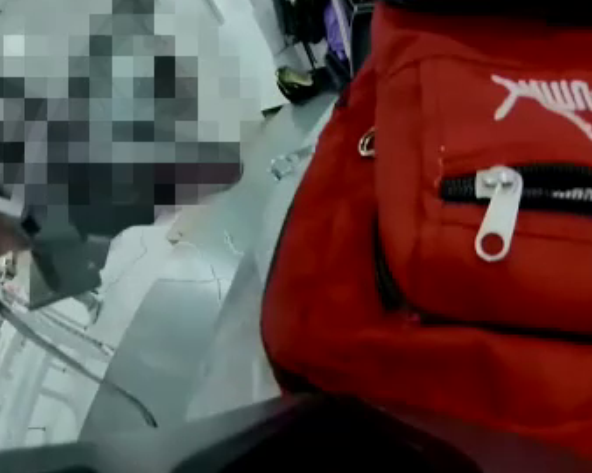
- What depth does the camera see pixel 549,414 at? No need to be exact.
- 57 mm or so.
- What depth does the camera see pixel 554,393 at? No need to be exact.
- 58 mm or so.
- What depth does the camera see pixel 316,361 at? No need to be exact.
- 115 mm or so.
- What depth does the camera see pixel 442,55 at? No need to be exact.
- 134 mm or so.
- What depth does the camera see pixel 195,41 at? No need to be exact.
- 2470 mm or so.
